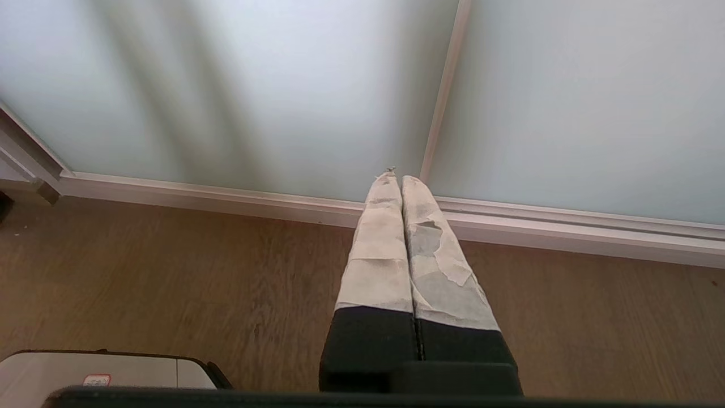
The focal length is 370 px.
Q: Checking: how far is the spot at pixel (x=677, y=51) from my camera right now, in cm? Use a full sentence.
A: Measured from the camera, the spot at pixel (x=677, y=51) is 45.2 centimeters away.
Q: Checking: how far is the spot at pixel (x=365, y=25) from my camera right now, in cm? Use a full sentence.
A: Measured from the camera, the spot at pixel (x=365, y=25) is 46.7 centimeters away.
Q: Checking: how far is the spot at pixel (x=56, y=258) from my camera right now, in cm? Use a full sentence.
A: Measured from the camera, the spot at pixel (x=56, y=258) is 79.4 centimeters away.
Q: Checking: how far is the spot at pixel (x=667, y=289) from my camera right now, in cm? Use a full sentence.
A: Measured from the camera, the spot at pixel (x=667, y=289) is 80.6 centimeters away.
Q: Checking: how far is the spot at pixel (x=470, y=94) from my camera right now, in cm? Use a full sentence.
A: Measured from the camera, the spot at pixel (x=470, y=94) is 53.2 centimeters away.
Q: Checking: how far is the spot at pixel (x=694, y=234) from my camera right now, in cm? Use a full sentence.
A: Measured from the camera, the spot at pixel (x=694, y=234) is 77.6 centimeters away.
